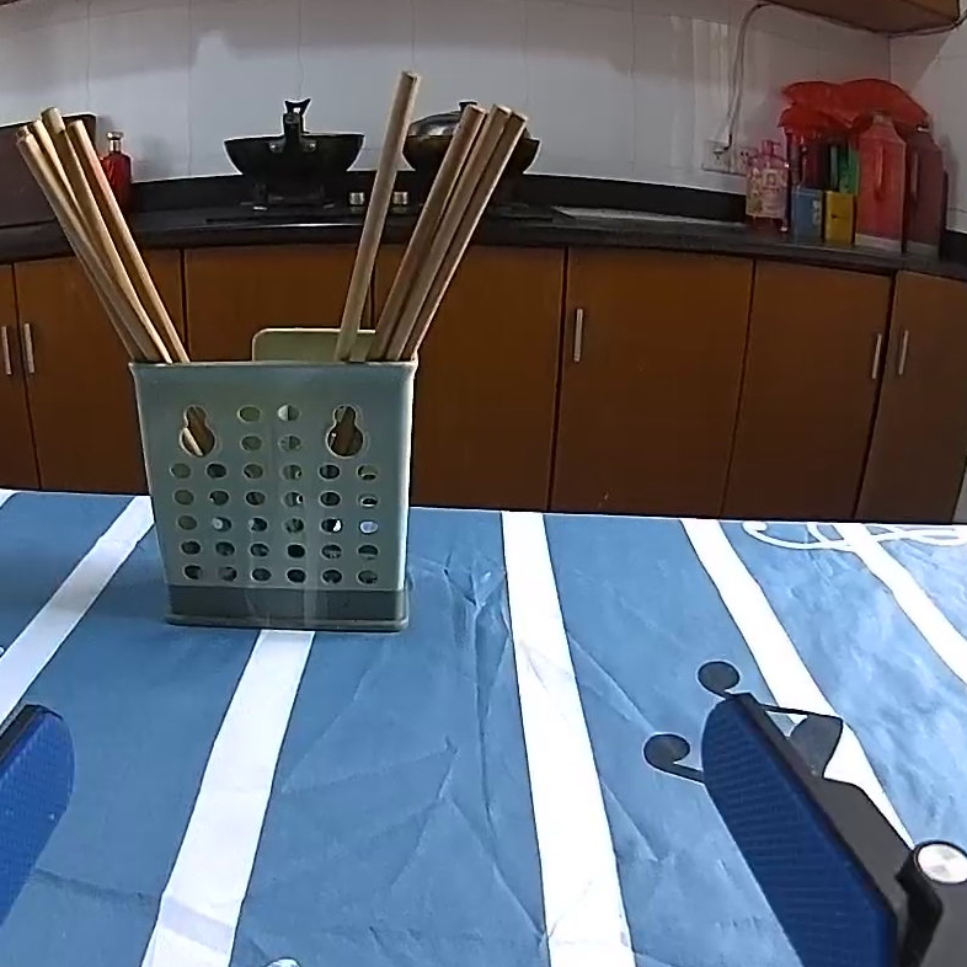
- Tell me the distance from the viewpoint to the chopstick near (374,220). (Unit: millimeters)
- ~287 millimeters
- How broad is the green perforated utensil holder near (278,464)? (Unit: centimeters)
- ~12.7 centimeters
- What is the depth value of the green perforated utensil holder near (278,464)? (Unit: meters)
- ~0.355 meters
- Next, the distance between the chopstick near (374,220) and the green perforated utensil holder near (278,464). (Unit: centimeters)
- ~12.5 centimeters
